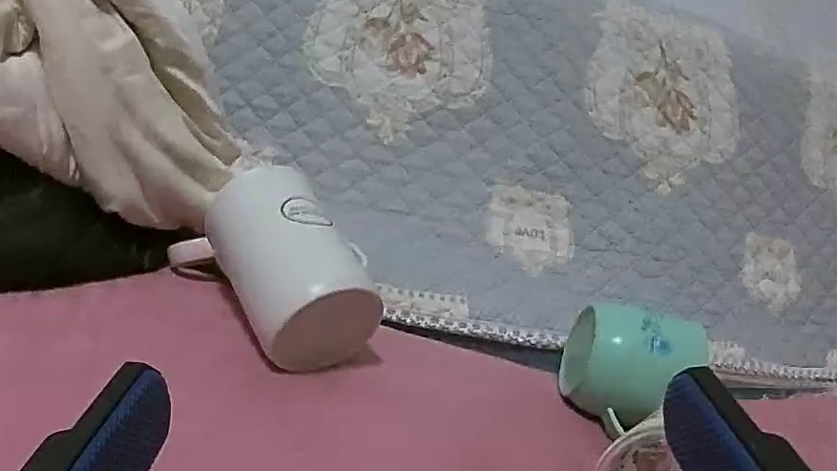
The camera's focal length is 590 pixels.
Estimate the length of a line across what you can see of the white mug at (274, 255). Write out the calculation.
Physical size ≈ 13.1 cm
Endpoints: (214, 197), (365, 343)
Size in the image = √((365 - 214)² + (343 - 197)²) = 210 px
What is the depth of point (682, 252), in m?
0.559
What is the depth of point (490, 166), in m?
0.570
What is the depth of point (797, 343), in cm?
53.5
